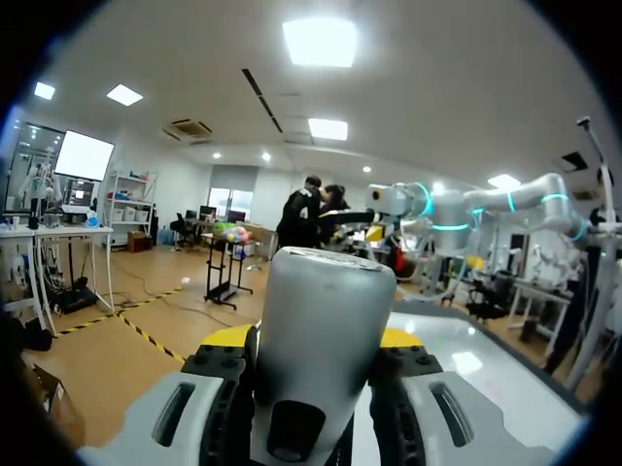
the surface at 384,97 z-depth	74.6 inches
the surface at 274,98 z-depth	87.8 inches
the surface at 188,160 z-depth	169.3 inches
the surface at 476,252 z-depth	147.4 inches
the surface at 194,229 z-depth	168.1 inches
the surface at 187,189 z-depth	178.3 inches
